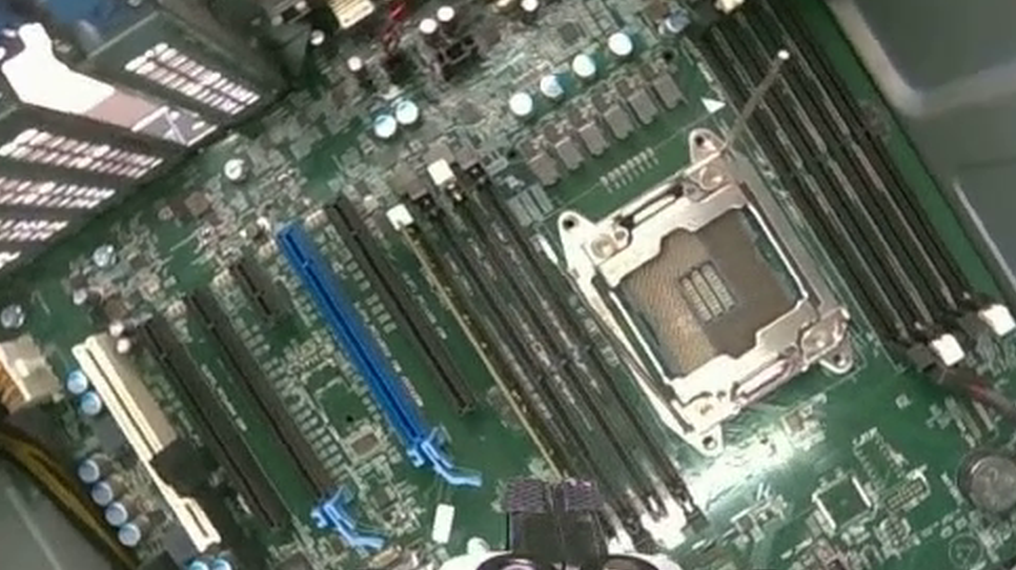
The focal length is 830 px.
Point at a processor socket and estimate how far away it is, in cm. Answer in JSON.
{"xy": [720, 306], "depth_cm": 29.8}
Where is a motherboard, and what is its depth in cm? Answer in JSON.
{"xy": [602, 221], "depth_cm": 29.7}
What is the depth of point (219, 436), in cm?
29.4
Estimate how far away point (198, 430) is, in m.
0.297
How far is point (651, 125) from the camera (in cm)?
29.9
